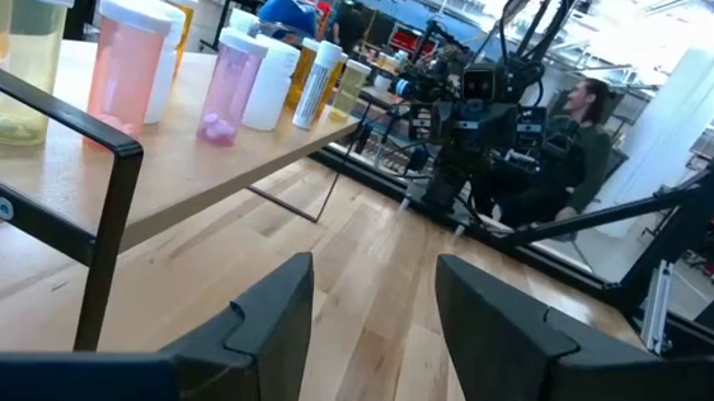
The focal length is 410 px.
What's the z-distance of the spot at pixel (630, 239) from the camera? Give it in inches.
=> approximately 29.2 in
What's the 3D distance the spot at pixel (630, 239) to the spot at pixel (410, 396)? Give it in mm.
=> approximately 611 mm
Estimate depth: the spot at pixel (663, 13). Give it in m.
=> approximately 3.249 m
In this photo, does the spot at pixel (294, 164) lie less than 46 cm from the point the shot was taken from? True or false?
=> false
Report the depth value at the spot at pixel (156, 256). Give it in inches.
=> approximately 13.9 in
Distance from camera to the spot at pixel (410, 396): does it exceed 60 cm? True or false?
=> false
